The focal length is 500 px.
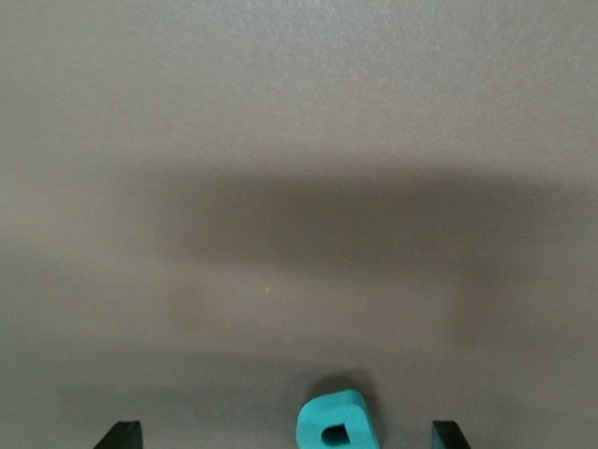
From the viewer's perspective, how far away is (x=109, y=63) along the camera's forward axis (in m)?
0.144

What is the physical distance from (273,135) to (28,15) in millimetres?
76

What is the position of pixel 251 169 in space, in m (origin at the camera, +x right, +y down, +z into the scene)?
(-0.014, -0.016, 0.148)

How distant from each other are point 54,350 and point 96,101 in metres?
0.087

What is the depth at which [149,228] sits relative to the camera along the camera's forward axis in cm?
15.6

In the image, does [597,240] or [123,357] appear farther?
[123,357]

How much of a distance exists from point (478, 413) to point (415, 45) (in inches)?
4.76

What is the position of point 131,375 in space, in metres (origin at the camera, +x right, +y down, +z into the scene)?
(-0.058, 0.053, 0.171)

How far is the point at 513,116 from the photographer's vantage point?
0.138m

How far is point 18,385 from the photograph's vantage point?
0.177 metres

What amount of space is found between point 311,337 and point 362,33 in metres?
0.093

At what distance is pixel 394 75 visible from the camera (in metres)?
0.138

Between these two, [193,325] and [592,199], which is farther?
[193,325]

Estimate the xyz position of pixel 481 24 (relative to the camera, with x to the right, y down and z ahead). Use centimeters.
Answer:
(4.9, -5.4, 13.2)

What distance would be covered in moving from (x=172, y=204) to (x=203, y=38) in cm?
4.9

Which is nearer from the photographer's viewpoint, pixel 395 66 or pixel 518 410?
pixel 395 66

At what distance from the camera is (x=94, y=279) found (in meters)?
0.163

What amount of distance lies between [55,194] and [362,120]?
97mm

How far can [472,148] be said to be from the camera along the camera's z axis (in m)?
0.141

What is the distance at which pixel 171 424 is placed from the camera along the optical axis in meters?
0.176

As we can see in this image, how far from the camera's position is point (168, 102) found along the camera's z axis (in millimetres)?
145
